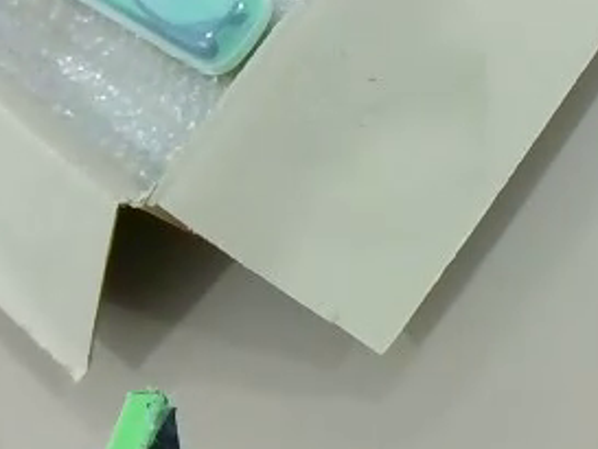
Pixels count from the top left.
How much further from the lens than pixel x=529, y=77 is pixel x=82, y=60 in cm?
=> The depth of pixel x=82, y=60 exceeds that of pixel x=529, y=77 by 10.1 cm.
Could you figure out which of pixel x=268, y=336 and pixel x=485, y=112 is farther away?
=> Between pixel x=268, y=336 and pixel x=485, y=112, the more distant from the lens is pixel x=268, y=336.
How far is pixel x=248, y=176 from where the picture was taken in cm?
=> Measured from the camera, pixel x=248, y=176 is 34.2 cm away.
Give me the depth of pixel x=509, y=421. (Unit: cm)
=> Pixel x=509, y=421 is at a depth of 37.7 cm.
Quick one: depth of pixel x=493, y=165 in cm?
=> From the viewpoint of this photo, pixel x=493, y=165 is 36.3 cm away.
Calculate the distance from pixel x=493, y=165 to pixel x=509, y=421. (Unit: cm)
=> A string stretched from pixel x=493, y=165 to pixel x=509, y=421 would measure 12.8 cm.
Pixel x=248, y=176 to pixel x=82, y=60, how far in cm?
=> In the real scene, pixel x=248, y=176 and pixel x=82, y=60 are separated by 18.0 cm, point to point.
